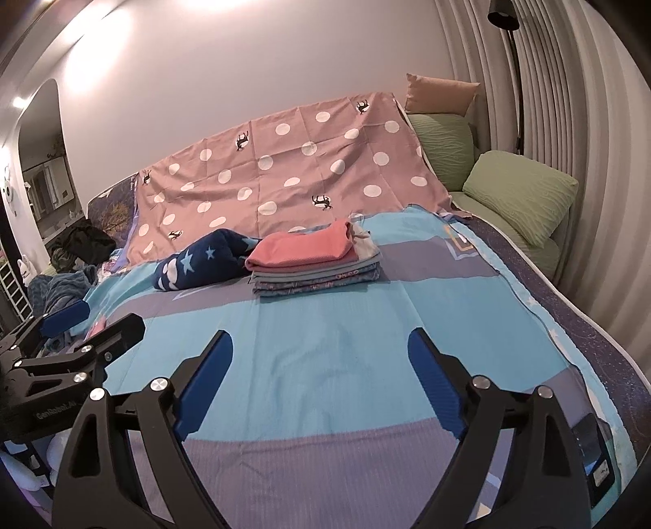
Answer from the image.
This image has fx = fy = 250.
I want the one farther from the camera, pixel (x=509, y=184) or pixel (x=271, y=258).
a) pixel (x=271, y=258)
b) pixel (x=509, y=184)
b)
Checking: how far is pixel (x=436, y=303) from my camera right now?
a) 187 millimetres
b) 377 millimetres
b)
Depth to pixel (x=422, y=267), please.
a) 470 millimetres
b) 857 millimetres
a)
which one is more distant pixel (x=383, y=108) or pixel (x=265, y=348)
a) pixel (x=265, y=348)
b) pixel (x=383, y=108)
b)
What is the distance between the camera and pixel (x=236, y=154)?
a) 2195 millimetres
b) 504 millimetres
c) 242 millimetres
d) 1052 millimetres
d)
